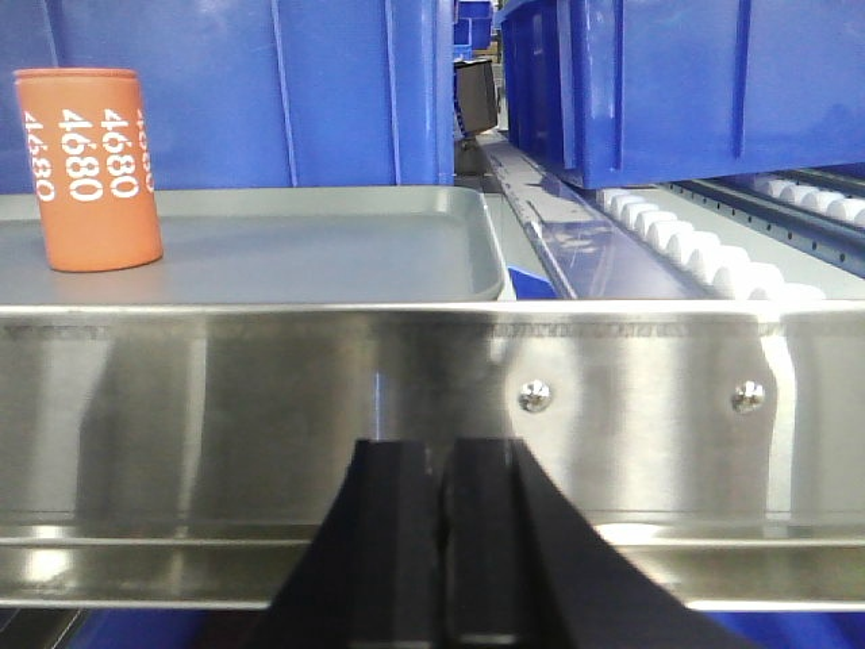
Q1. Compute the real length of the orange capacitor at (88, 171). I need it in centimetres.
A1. 8.0 cm

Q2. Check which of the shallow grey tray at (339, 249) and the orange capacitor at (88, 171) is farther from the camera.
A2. The shallow grey tray

